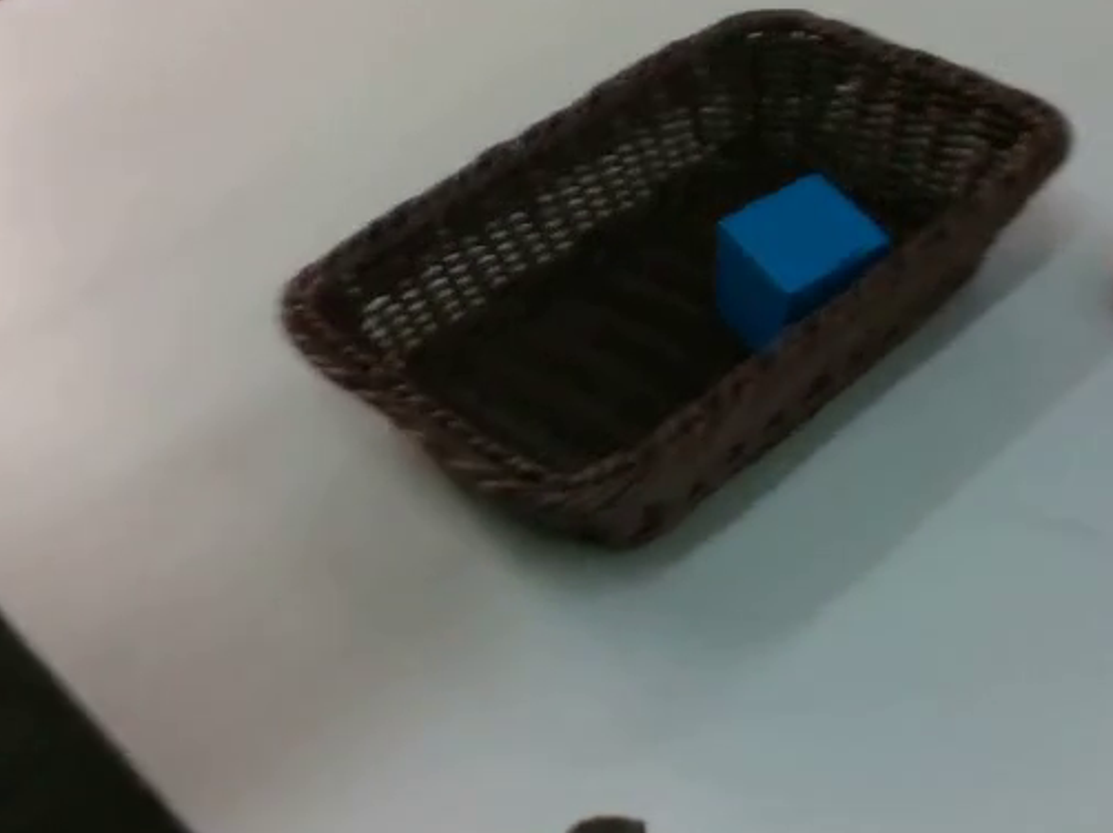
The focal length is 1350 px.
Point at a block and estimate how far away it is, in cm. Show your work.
Position in the image: (801, 253)
Edges: (716, 306), (852, 200)
Size in pixels = √((852 - 716)² + (306 - 200)²) = 172 px
Physical size ≈ 7.1 cm
Distance = focal length × physical size / size in pixels = 1350 × 7.1 / 172 = 55.7 cm
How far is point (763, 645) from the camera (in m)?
0.478
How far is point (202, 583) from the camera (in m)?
0.512
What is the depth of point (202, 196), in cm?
68.0
